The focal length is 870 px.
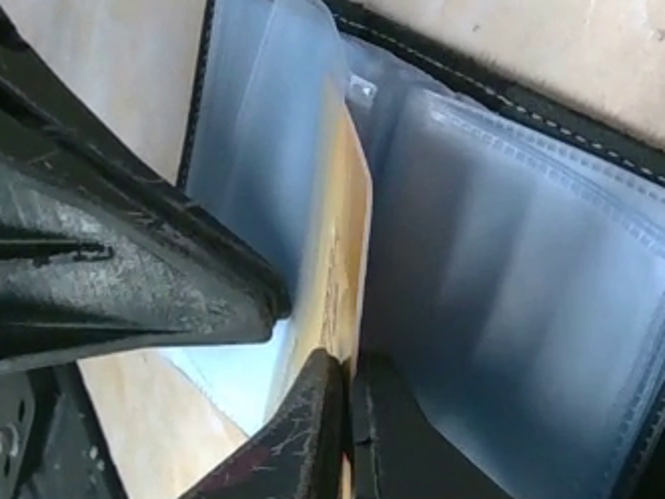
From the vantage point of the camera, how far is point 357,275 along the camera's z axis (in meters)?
0.147

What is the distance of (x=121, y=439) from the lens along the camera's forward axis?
288mm

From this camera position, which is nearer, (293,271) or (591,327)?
(591,327)

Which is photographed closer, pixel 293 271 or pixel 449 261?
pixel 449 261

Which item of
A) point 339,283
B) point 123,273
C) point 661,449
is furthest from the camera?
point 123,273

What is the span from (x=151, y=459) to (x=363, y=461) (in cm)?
18.7

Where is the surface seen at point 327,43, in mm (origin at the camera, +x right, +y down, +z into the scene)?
(-1, -40, 166)

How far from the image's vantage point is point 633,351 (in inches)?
4.52

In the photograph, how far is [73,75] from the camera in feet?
1.025

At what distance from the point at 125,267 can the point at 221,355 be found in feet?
0.150

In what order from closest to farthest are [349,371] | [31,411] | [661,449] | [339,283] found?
[661,449] → [349,371] → [339,283] → [31,411]

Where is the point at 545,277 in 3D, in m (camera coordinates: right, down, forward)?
(0.032, 0.004, 0.129)

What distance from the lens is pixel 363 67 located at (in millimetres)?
162

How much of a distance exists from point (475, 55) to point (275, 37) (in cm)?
5.2

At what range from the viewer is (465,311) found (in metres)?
0.143

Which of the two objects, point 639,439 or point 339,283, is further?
point 339,283

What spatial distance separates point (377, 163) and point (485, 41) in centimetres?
3.1

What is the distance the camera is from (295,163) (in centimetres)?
17.8

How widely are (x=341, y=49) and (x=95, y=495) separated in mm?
208

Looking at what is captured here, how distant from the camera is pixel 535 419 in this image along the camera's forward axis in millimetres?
130

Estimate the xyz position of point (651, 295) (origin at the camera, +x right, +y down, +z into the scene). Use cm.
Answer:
(4.3, 0.6, 11.3)

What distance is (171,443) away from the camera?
25.6cm

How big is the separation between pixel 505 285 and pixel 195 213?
7.1 centimetres
